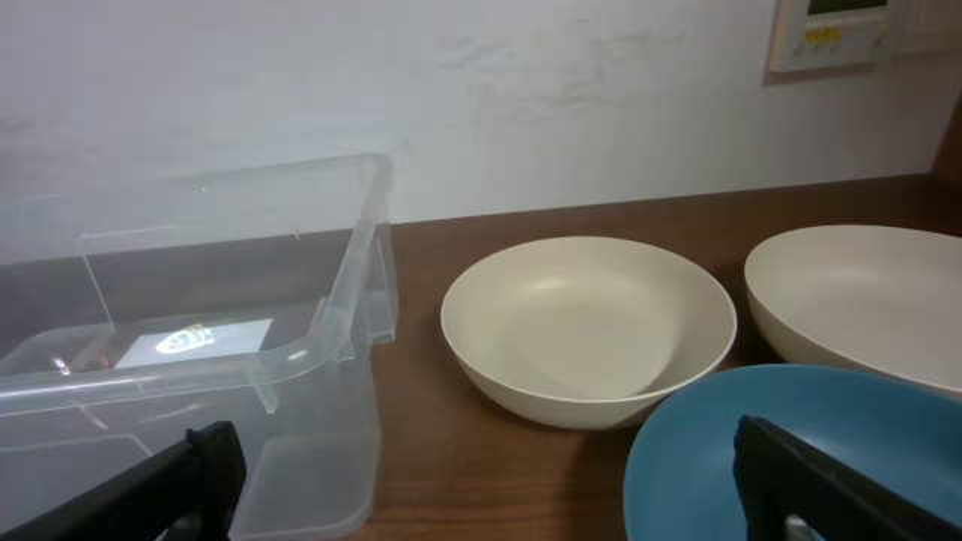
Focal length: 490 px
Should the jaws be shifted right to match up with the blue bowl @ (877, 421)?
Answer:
yep
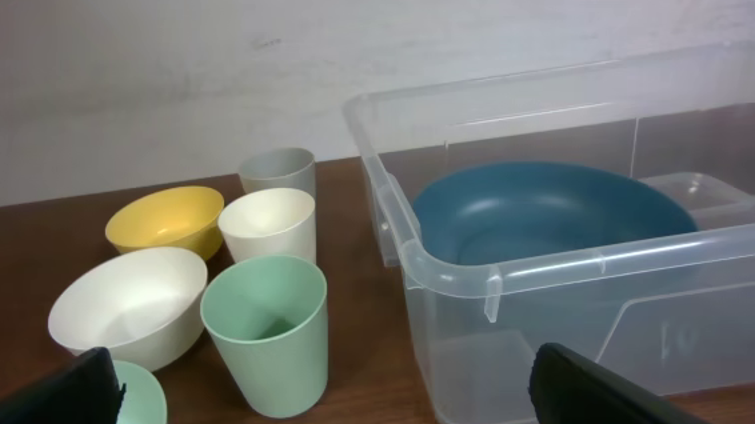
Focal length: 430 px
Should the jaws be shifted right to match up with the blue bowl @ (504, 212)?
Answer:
yep
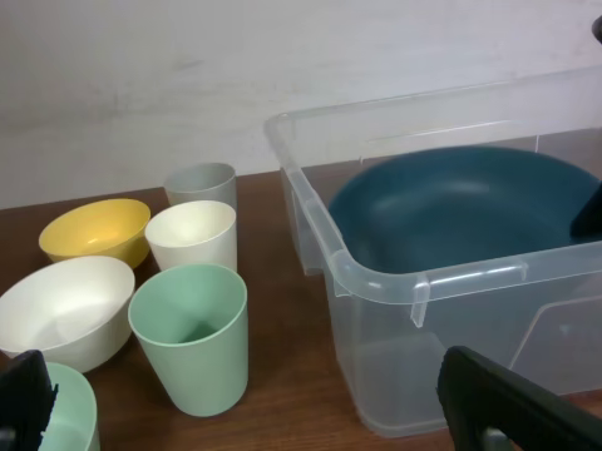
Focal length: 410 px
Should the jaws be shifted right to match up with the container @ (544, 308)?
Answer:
yep
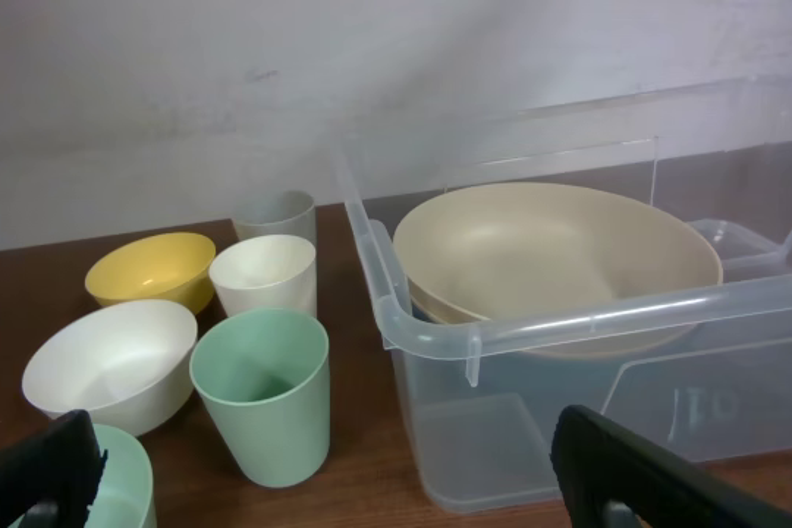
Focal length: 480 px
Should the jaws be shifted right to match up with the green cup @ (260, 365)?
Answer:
nope
